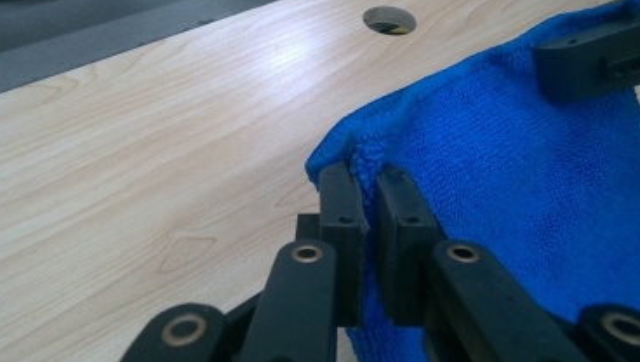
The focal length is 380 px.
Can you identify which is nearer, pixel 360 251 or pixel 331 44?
pixel 360 251

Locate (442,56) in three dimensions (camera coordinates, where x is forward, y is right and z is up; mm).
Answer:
(310, 102, 103)

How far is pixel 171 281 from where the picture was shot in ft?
0.61

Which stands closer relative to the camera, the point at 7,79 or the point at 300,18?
the point at 300,18

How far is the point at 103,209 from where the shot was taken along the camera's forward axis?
8.20 inches

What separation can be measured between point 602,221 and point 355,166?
0.333ft

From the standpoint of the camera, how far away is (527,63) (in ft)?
0.42

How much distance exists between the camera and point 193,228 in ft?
0.67

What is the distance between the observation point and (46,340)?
168 mm

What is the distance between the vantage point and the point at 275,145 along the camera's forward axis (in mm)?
243

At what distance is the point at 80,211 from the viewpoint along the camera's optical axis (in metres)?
0.21

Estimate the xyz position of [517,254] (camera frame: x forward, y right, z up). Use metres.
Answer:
(0.127, 0.067, -0.025)

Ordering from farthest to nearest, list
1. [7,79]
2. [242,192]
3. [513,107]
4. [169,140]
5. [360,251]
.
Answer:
[7,79], [169,140], [242,192], [513,107], [360,251]

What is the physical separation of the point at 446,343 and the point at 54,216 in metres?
0.21

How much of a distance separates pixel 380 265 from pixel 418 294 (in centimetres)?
1.2

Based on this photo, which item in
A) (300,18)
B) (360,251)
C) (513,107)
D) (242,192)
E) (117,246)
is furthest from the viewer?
(300,18)

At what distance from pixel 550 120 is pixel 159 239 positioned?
0.614 ft

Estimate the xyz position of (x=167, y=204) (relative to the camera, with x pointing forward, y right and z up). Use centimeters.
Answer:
(21.2, -8.5, -1.3)

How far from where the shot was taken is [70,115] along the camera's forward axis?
25.0cm

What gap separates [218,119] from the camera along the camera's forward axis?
0.25 meters

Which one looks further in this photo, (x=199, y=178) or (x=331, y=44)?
(x=331, y=44)

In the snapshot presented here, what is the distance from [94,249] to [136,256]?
0.074ft

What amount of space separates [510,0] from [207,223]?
1.202ft
